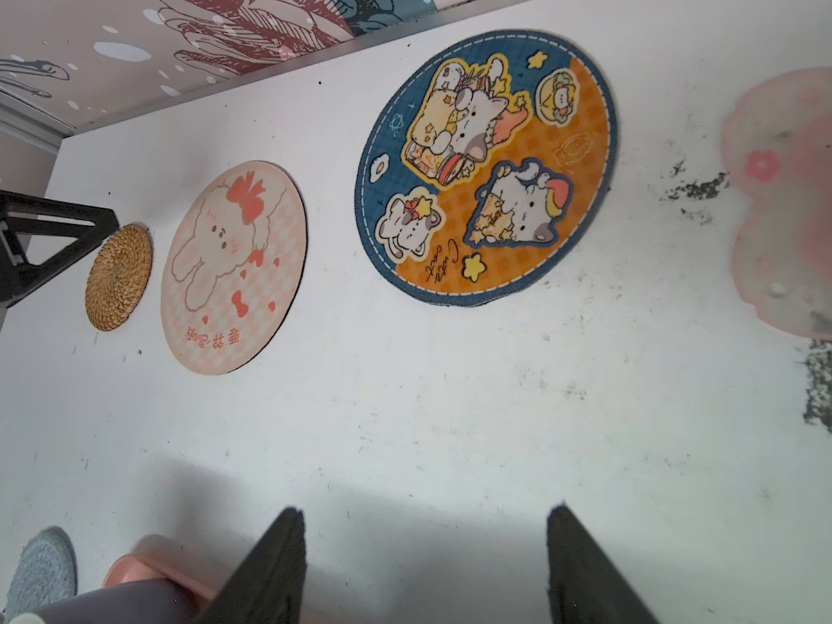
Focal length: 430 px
Q: What's the hand-relative offset to the blue cartoon coaster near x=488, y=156?
A: Right by 0.040 m, up by 0.030 m, forward by 0.225 m.
Q: I need to point straight at the pink flower near x=762, y=167. How much left/right, how much up/down?
A: Right by 0.163 m, up by 0.041 m.
Q: How far does the hand have to reach forward to get level with the pink flower near x=762, y=167?
A: ~0.149 m.
